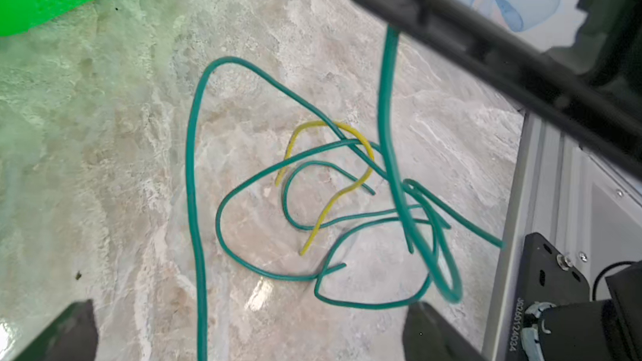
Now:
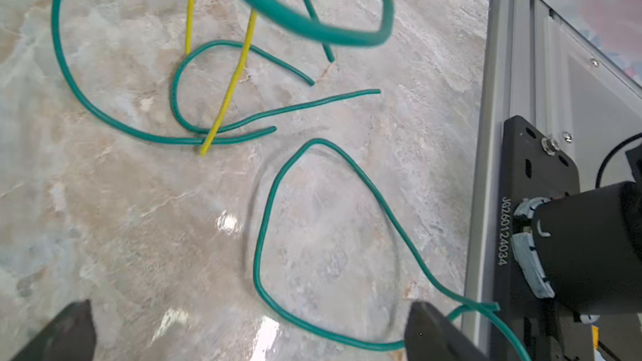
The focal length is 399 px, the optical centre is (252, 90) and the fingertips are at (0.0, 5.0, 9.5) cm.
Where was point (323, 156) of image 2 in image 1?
[377, 243]
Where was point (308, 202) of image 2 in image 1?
[366, 274]
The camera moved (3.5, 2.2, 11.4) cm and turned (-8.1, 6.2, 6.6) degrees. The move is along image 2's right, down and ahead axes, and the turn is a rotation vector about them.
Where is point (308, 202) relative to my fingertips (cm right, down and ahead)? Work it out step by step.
Match in image 1: (366, 274)
Lens distortion: small
Corrected for the turn = (366, 274) rotated by (8.1, -6.2, -6.6) degrees = (332, 195)
Disparity in x = 332 - 308 = 24 px
Pixels from centre = 332 - 252 = 80 px
Depth = (focal length × move right - pixels from centre × move ahead) / disparity = (399 × 3.5 - 80 × 11.4) / 24 = (1396.5 - 912) / 24 = 484.5 / 24 = 20.2 cm
Right of the camera ≈ 2.8 cm
Down from the camera ≈ 5.3 cm
From the fingertips = (right, down, depth) - fingertips = (2.8, 5.3, 20.2) - (0.0, 5.0, 9.5) = (2.8, 0.3, 10.7) cm
Between the fingers? no
